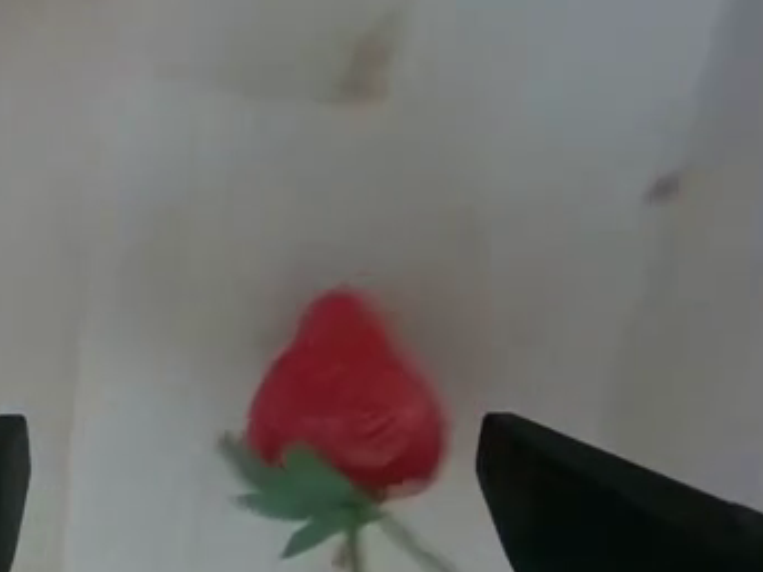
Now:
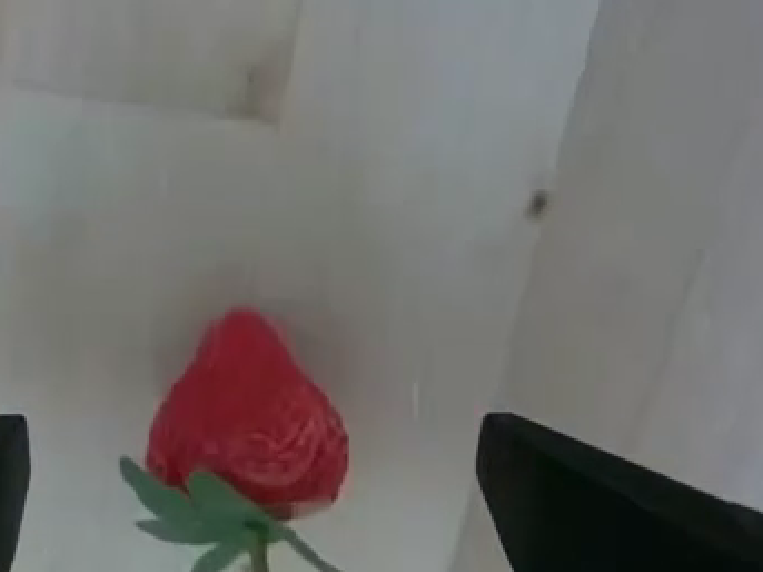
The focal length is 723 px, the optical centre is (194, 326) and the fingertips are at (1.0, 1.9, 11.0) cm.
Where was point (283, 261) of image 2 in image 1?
[384, 244]
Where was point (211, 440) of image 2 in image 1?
[306, 420]
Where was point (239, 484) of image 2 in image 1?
[333, 463]
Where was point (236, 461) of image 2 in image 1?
[331, 441]
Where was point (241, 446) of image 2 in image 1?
[335, 426]
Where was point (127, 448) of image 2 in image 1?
[229, 423]
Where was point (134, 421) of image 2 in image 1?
[237, 397]
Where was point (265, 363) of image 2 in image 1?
[360, 346]
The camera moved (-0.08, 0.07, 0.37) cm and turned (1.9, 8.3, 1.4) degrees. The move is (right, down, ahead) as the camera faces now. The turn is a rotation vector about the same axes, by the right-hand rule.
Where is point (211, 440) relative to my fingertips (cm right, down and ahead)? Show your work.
Same point in image 1: (306, 420)
Lens distortion: small
Without the rotation = (306, 420) rotated by (-1.9, -8.3, -1.4) degrees = (203, 442)
Disparity in x = 203 − 211 = -8 px, too small to triangulate
Estimated depth ≈ 10.2 cm
Right of the camera = (x − centre x) × depth ÷ focal length = (211 − 194) × 10.2 ÷ 723 = 0.2 cm
Down from the camera = (y − centre y) × depth ÷ focal length = (440 − 326) × 10.2 ÷ 723 = 1.6 cm
Offset = (right, down, depth) − fingertips = (0.2, 1.6, 10.2) − (1.0, 1.9, 11.0) = (-0.8, -0.3, -0.8) cm
Between the fingers? yes
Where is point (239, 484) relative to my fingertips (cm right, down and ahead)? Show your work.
Same point in image 1: (333, 463)
Lens distortion: small
Without the rotation = (333, 463) rotated by (-1.9, -8.3, -1.4) degrees = (231, 483)
Disparity in x = 231 − 239 = -8 px, too small to triangulate
Estimated depth ≈ 10.1 cm
Right of the camera = (x − centre x) × depth ÷ focal length = (239 − 194) × 10.1 ÷ 723 = 0.6 cm
Down from the camera = (y − centre y) × depth ÷ focal length = (484 − 326) × 10.1 ÷ 723 = 2.2 cm
Offset = (right, down, depth) − fingertips = (0.6, 2.2, 10.1) − (1.0, 1.9, 11.0) = (-0.4, 0.3, -0.9) cm
Between the fingers? yes
